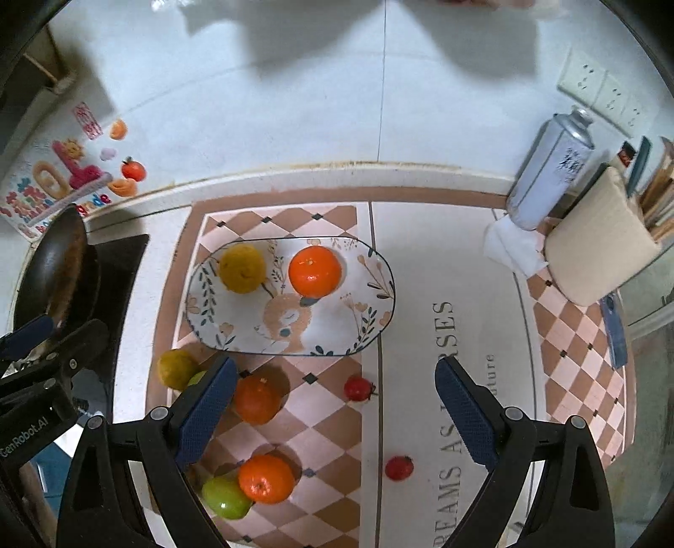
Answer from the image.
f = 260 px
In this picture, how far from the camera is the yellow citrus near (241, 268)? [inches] 11.8 in
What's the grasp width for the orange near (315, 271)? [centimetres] 6.5 cm
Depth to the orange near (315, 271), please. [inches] 11.8 in
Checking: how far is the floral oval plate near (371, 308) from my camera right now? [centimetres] 32.5 cm
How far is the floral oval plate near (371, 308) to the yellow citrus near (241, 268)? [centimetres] 16.7 cm
